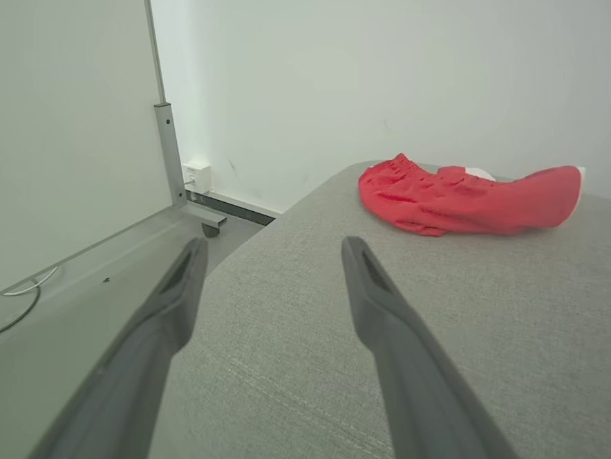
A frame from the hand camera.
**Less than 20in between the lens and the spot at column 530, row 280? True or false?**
True

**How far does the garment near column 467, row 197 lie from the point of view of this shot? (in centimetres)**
About 36.9cm

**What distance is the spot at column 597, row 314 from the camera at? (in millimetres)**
About 280mm

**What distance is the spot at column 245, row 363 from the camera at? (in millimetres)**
About 261mm

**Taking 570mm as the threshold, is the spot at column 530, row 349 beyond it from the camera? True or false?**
False

